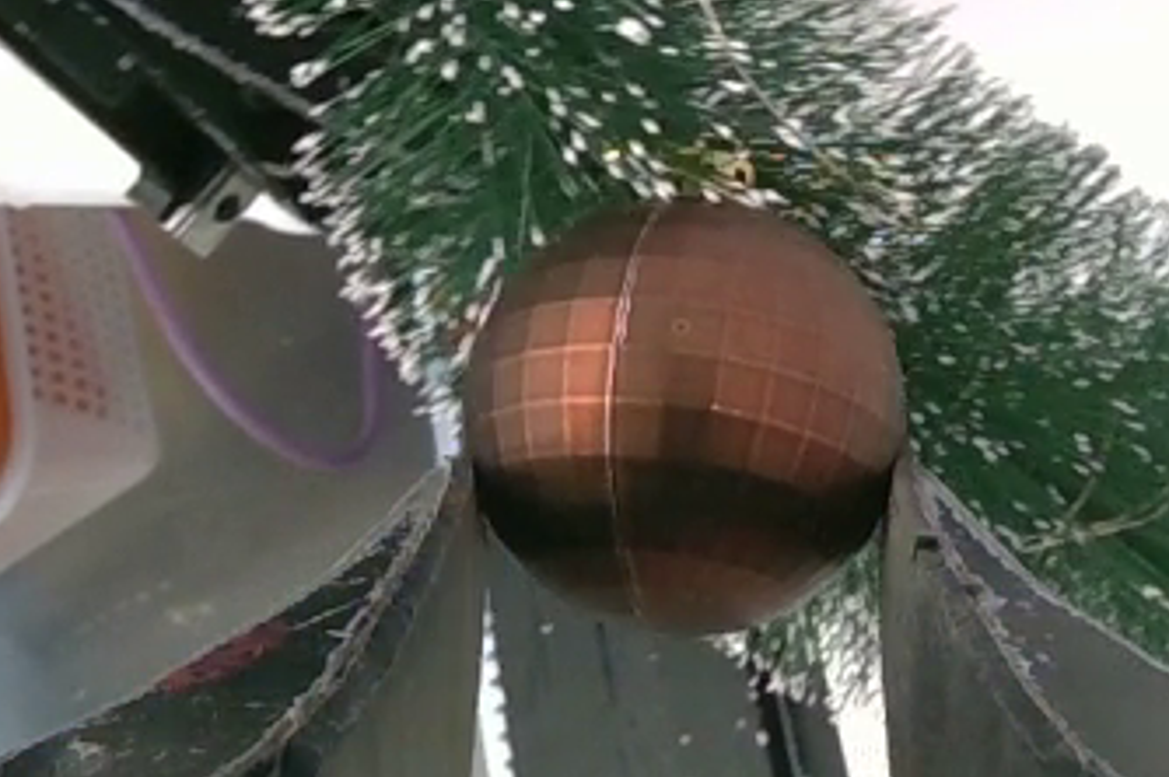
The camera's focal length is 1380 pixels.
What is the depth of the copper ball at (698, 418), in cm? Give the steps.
Physical size ≈ 4.5 cm
Endpoints: (467, 418), (904, 418)
Size in the image = 904 - 467 = 437 px
Distance from the camera = focal length * physical size / size in the image = 1380 * 4.5 / 437 = 14.2 cm
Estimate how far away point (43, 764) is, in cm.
7.4
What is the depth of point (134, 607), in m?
0.683
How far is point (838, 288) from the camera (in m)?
0.142
